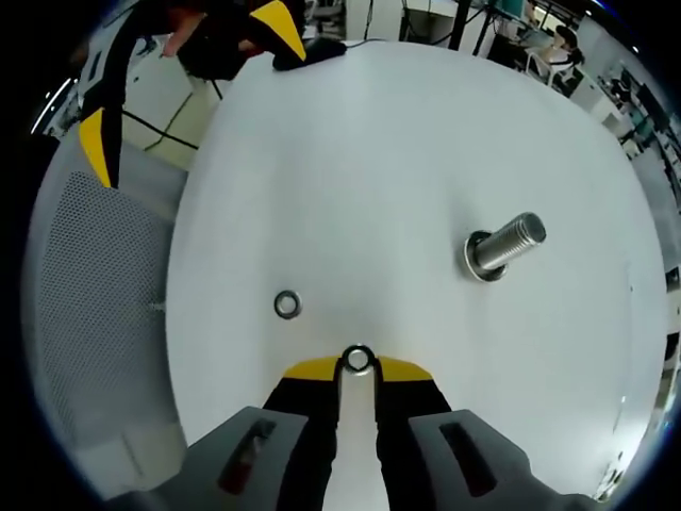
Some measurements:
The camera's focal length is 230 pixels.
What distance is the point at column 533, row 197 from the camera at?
157 millimeters.
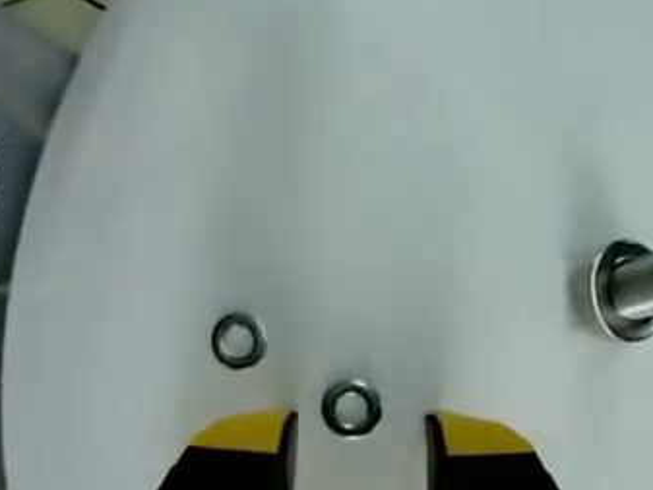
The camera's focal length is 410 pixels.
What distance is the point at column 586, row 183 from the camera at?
137 millimeters.
